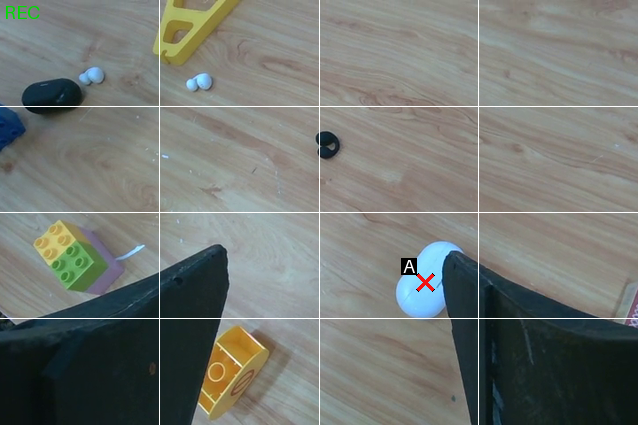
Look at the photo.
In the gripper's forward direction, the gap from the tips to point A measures 6 cm.
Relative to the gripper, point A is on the right.
